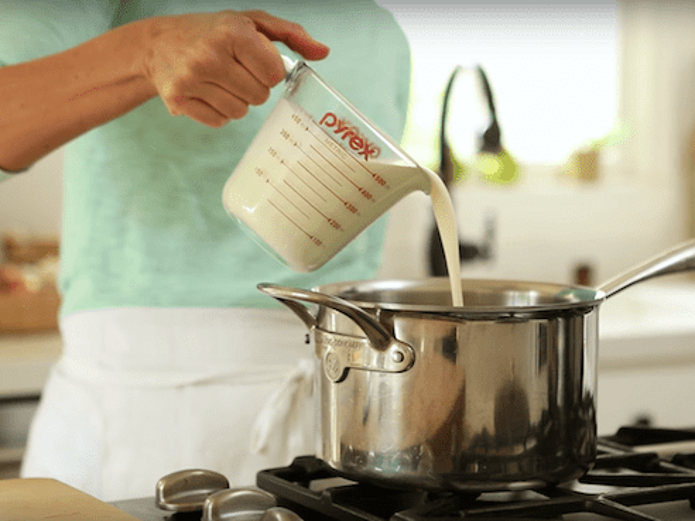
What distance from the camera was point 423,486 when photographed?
55cm

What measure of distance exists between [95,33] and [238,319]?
0.30 m

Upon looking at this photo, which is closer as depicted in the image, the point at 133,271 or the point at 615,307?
the point at 133,271

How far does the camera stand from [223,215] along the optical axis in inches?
37.8

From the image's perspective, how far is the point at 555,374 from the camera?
22.5 inches

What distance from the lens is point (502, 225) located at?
2.57m

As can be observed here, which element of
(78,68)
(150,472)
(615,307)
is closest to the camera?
(78,68)

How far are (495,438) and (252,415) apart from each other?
1.37 feet

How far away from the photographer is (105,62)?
0.76 metres

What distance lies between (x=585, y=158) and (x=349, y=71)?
5.90 ft

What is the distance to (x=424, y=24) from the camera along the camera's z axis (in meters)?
2.54

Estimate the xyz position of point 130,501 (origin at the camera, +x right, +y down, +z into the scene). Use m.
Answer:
(-0.13, 0.15, 0.62)

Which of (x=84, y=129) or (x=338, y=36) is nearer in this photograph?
(x=84, y=129)

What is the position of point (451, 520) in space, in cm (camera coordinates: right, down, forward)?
(5, 13, 52)

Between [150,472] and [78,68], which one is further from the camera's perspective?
[150,472]

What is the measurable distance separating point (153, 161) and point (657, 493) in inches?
22.6

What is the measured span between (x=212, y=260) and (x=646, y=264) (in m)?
0.42

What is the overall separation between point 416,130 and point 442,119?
125cm

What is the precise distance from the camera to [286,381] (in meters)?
0.92

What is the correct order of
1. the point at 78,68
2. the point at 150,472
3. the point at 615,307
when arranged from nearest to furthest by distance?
the point at 78,68 → the point at 150,472 → the point at 615,307

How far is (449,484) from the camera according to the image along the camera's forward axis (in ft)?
1.80

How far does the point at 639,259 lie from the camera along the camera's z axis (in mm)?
2732

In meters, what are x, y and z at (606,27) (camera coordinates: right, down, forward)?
(0.72, -0.64, 2.78)
